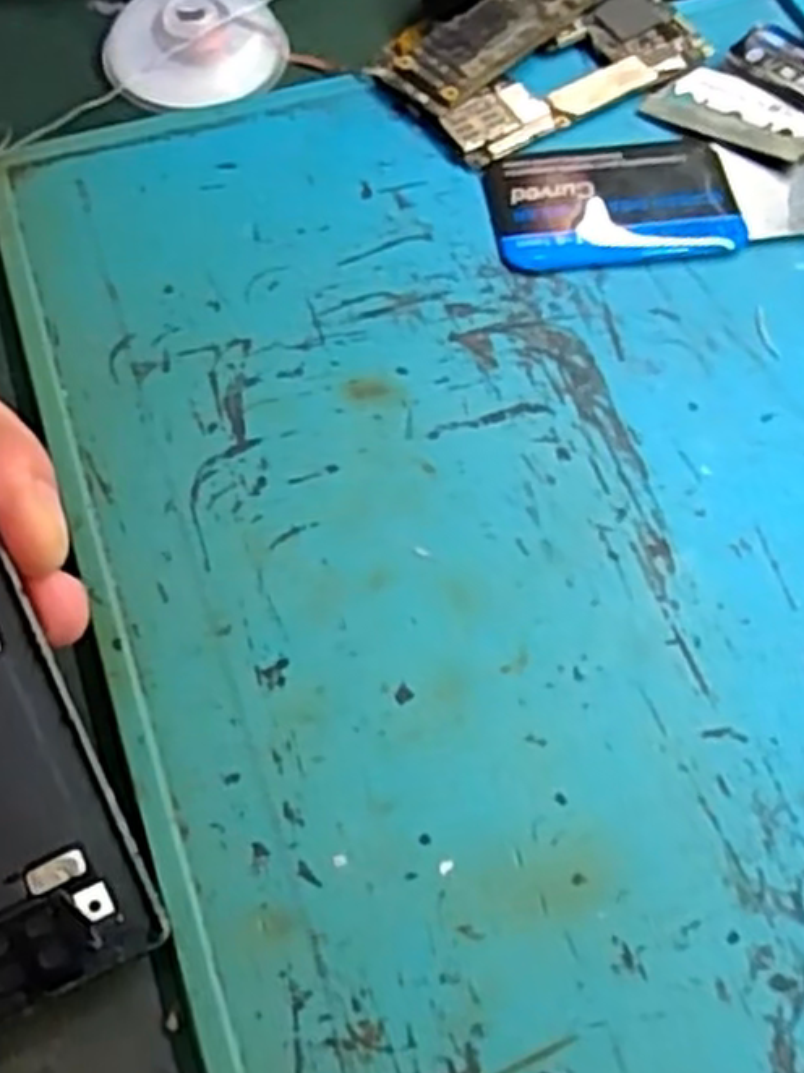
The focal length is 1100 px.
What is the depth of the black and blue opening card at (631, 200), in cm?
25.1
